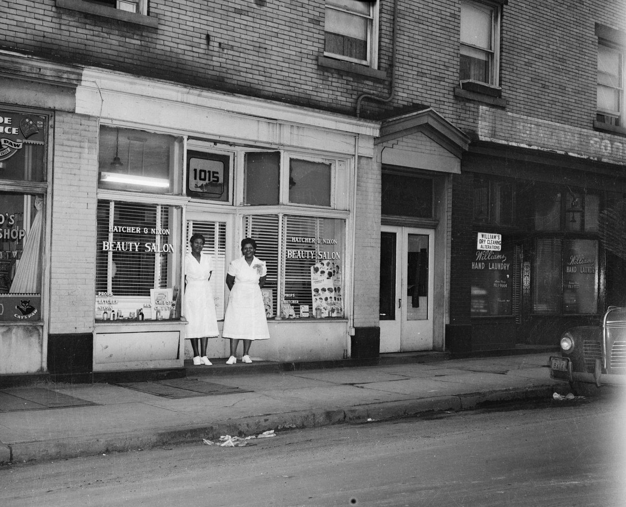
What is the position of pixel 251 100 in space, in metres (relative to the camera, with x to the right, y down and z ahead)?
(-0.93, -2.30, 11.80)

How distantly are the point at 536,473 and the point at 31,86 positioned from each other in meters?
7.63

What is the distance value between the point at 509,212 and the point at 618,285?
3657 mm

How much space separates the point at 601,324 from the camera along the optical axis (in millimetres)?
9812

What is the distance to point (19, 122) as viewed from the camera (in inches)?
397

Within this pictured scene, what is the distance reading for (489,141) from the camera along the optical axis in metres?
15.2

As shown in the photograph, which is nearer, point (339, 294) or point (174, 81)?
point (174, 81)

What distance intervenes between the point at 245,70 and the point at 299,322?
4074 millimetres

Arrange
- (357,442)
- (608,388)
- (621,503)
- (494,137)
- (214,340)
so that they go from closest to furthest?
(621,503) < (357,442) < (608,388) < (214,340) < (494,137)

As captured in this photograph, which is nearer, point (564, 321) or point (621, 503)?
point (621, 503)

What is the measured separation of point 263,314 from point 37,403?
4112mm

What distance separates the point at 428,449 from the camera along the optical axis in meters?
7.19

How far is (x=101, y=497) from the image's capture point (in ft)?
18.4

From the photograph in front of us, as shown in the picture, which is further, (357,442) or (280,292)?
(280,292)

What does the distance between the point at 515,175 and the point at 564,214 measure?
203 centimetres

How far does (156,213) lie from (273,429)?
14.0 ft

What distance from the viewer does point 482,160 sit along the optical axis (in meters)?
15.2

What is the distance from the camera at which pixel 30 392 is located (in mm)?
9547

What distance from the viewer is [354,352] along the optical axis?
13188mm

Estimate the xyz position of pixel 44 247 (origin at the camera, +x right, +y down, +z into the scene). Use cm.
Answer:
(-351, -8, 1022)

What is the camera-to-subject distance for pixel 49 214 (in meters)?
10.2

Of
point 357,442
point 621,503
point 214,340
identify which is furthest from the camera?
point 214,340

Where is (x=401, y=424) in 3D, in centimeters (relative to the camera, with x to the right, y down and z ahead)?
(97, 189, 862)
